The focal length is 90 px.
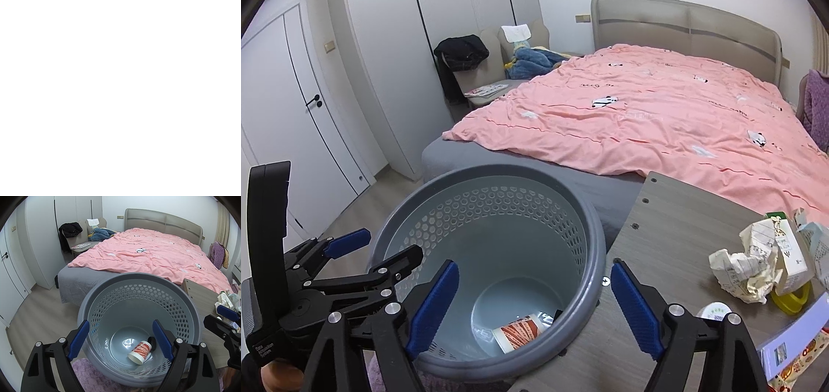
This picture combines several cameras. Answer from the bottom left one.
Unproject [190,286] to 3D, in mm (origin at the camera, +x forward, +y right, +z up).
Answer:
(259, 246, 44)

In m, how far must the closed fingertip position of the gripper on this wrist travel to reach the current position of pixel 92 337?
0.075

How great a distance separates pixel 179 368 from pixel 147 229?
86.56 inches

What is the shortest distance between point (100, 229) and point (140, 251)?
986mm

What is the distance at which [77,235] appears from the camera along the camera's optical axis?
3.633ft

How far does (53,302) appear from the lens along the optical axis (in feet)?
3.319

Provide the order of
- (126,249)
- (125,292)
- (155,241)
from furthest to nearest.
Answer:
(155,241) → (126,249) → (125,292)

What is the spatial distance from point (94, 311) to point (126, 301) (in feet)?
0.424

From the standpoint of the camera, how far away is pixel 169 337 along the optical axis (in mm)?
76

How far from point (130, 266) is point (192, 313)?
17.33 inches

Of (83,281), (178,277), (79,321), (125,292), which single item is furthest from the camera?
(83,281)

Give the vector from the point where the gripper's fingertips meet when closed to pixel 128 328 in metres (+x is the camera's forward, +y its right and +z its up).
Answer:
(0.266, 0.035, -0.095)

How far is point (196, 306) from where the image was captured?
0.204 m

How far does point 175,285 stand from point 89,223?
6.389 ft

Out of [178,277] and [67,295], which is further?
[67,295]

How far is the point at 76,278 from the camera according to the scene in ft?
1.813

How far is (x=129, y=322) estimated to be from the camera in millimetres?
378

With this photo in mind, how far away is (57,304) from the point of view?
3.221 ft

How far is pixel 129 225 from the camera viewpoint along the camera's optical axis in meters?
1.666

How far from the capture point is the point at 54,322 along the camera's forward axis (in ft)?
2.696

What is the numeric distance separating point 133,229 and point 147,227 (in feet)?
1.141

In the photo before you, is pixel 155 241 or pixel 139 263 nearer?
pixel 139 263

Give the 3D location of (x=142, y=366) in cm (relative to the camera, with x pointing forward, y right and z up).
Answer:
(27.3, 8.1, -25.2)

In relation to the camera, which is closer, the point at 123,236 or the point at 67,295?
the point at 67,295

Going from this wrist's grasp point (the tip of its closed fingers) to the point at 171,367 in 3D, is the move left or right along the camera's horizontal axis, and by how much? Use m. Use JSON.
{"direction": "right", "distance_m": 0.035}

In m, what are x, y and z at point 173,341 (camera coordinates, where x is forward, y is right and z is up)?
(0.071, 0.050, -0.039)

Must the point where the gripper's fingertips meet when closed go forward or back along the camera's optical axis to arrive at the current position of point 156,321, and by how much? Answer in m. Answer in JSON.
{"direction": "back", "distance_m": 0.023}
